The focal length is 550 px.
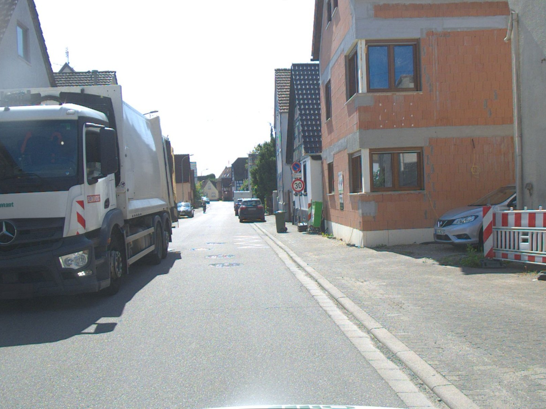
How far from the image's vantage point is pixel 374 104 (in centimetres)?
1572

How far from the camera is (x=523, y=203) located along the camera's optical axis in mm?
11572

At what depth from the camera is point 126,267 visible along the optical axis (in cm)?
986

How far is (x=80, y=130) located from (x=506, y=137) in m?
11.8

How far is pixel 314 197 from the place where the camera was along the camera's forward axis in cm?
2434

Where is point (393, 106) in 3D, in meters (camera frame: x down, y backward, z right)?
(-2.70, -15.75, 3.45)

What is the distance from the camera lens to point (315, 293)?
363 inches

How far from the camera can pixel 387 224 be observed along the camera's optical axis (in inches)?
623

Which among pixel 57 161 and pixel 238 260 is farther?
pixel 238 260

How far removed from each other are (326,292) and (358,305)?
56.4 inches

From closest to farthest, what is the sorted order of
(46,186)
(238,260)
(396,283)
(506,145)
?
(46,186), (396,283), (238,260), (506,145)

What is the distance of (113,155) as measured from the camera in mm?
8753

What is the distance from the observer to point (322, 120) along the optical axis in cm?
2329

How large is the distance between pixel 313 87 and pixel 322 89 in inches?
148

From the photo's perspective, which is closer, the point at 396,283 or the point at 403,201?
the point at 396,283

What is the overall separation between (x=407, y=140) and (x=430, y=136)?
694mm

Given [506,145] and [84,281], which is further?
[506,145]

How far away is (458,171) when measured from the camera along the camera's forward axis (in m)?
15.9

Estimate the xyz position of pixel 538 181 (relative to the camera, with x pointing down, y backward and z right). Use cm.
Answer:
(-44, -1111, 540)

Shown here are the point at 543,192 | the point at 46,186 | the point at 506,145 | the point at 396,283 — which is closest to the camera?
the point at 46,186

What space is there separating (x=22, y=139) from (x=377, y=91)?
32.2 feet

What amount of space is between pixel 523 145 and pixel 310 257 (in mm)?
5681

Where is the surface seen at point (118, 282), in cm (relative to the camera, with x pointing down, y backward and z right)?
(126, -939, -261)
